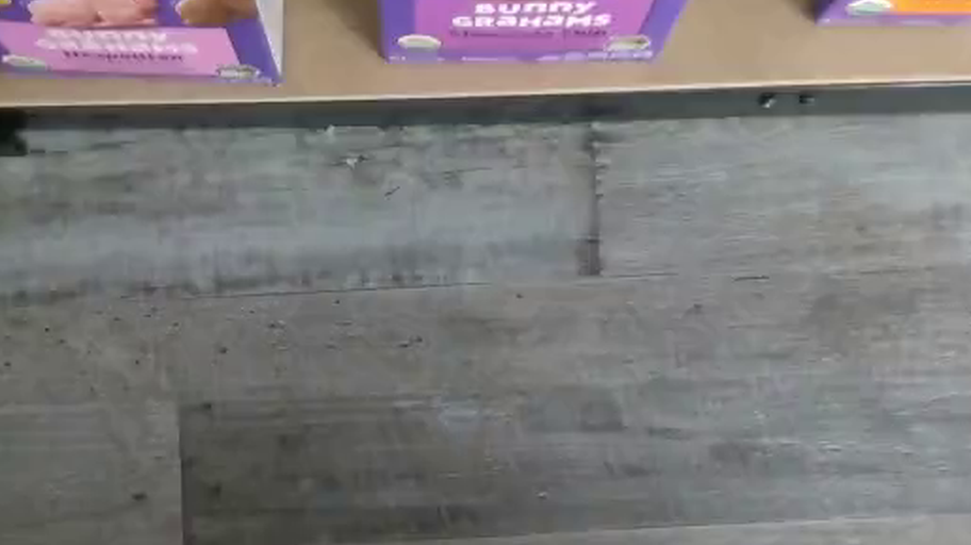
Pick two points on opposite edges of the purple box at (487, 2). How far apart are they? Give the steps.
Physical size ≈ 13.4 cm
Edge pixels: (381, 2), (685, 2)
Size in pixels = 685 − 381 = 304 px
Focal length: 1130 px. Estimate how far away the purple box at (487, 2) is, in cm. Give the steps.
Depth = focal length × physical size ÷ size in pixels = 1130 × 13.4 ÷ 304 = 49.8 cm
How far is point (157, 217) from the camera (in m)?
0.643
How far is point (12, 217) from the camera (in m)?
0.643
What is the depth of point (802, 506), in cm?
62.9
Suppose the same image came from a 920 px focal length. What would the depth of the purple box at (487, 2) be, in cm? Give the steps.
Depth = focal length × physical size ÷ size in pixels = 920 × 13.4 ÷ 304 = 40.6 cm
